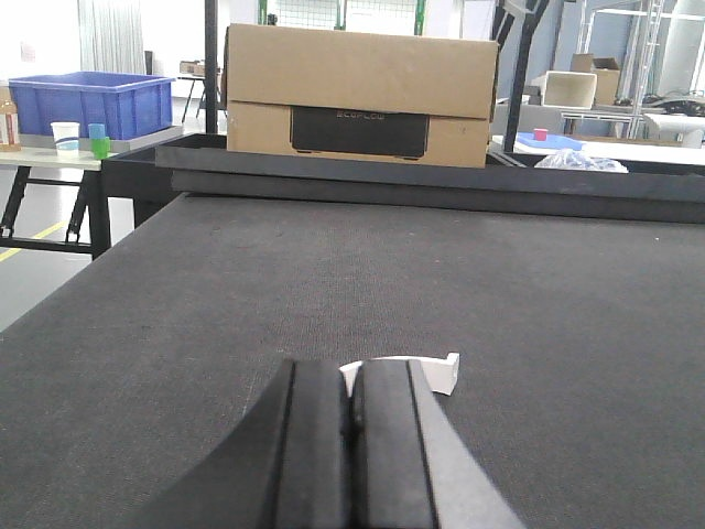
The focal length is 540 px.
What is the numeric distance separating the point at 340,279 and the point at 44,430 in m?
0.346

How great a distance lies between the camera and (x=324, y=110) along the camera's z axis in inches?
37.50

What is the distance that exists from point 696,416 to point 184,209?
72.2 cm

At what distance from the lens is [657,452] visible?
36.9 cm

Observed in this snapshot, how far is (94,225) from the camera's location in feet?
4.585

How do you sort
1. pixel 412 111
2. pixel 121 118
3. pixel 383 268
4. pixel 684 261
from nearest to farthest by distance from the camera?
pixel 383 268
pixel 684 261
pixel 412 111
pixel 121 118

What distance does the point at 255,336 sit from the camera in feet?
1.605

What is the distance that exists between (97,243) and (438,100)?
0.953m

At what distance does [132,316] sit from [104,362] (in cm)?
8.2

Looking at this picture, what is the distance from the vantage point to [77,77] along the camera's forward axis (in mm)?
1833

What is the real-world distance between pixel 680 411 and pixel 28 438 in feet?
1.523

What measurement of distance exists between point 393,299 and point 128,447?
1.036ft

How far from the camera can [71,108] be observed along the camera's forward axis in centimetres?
150.6

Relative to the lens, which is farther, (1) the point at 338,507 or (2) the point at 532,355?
(2) the point at 532,355

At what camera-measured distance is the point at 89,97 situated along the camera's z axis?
1503mm

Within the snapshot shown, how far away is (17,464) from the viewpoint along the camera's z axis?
0.325 meters

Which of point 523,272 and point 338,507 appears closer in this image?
point 338,507

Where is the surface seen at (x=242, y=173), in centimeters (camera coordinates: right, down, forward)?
(-17.0, -11.6, 95.2)

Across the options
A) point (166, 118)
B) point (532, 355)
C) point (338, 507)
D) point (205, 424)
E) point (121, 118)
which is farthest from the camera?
point (166, 118)

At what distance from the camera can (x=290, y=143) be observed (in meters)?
0.965

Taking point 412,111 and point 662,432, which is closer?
point 662,432

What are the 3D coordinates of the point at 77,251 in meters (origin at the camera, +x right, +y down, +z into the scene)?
(-0.688, 0.032, 1.435)

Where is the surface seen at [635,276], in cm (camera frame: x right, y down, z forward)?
(37.9, 4.7, 70.4)
